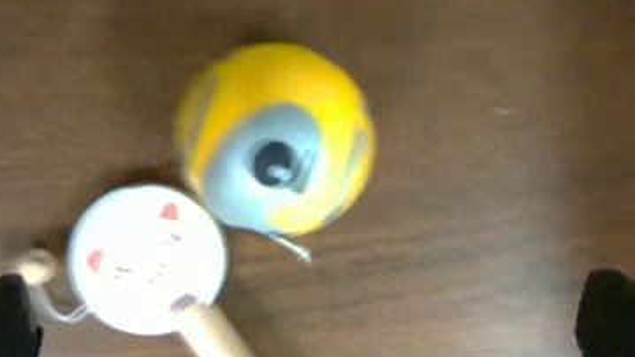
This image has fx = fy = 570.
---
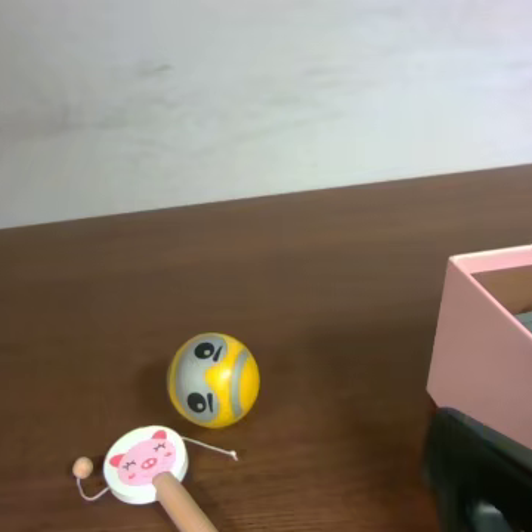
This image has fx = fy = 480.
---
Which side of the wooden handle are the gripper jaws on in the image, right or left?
right
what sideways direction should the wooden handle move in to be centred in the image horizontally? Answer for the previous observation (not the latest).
right
